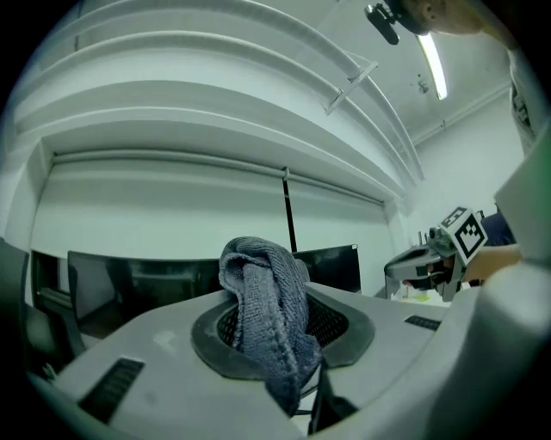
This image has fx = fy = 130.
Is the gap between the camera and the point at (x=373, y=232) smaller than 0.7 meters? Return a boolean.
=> False
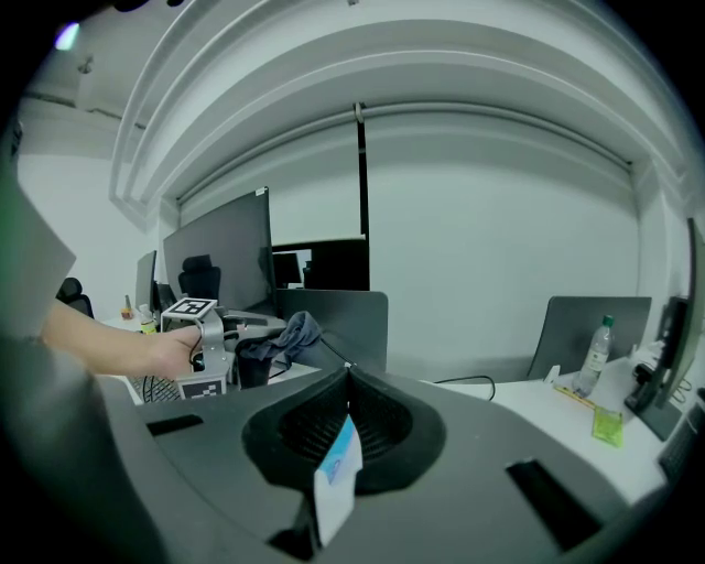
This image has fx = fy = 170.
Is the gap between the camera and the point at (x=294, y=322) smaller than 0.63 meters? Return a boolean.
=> True
